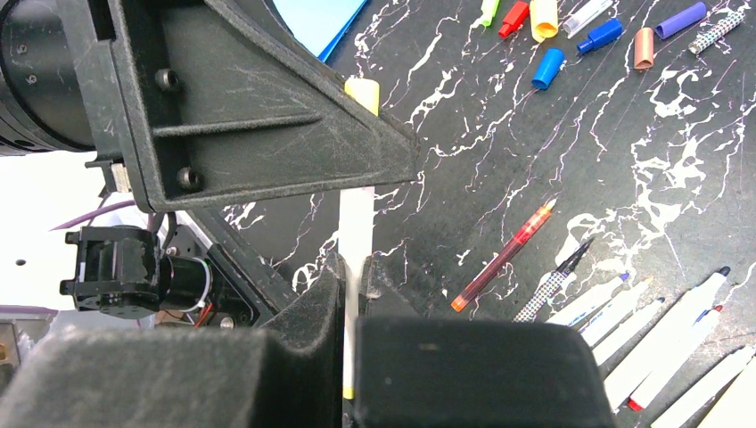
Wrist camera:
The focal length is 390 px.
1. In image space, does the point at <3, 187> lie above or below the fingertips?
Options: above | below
above
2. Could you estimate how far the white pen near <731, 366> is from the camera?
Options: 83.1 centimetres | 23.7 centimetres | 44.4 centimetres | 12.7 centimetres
23.7 centimetres
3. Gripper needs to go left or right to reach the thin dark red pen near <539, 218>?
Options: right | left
right
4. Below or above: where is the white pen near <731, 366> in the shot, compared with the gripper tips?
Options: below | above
below
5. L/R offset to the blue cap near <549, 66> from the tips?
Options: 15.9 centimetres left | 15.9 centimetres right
15.9 centimetres right
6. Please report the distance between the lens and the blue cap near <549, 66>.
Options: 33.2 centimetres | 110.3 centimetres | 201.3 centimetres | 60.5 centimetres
33.2 centimetres
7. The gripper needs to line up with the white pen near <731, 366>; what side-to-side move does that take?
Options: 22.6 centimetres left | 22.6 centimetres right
22.6 centimetres right
